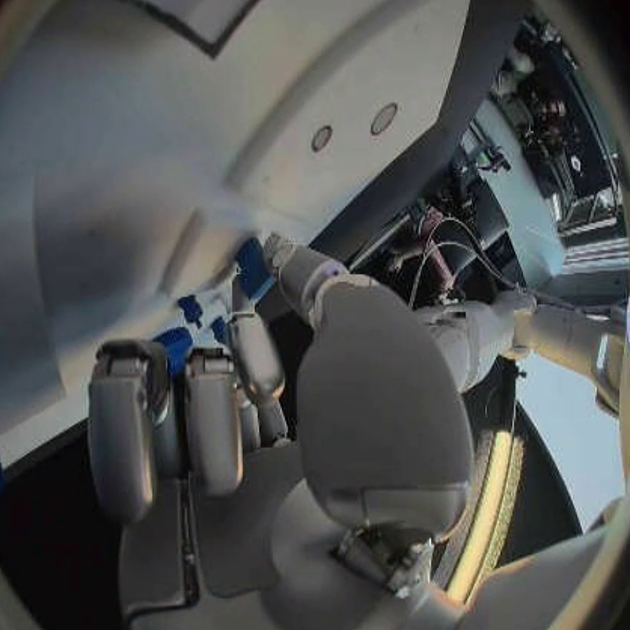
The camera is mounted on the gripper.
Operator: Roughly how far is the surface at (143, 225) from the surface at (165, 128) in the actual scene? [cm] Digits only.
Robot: 3.4
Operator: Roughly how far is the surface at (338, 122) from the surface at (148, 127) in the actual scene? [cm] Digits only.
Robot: 8.4
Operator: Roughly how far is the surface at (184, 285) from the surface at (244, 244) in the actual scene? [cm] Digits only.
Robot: 4.4
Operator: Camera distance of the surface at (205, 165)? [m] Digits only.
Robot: 0.063
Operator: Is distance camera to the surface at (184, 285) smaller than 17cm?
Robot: yes
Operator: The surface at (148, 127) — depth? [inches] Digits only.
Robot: 1.4
